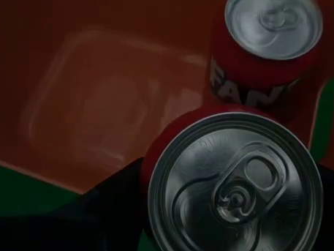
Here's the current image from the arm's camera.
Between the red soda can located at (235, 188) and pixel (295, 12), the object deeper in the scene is pixel (295, 12).
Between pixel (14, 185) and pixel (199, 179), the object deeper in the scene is pixel (14, 185).
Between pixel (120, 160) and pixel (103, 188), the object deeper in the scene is pixel (120, 160).
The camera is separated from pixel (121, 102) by 245 millimeters.
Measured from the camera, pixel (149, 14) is 243 millimeters away.
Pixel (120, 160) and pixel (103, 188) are 152 millimeters apart.
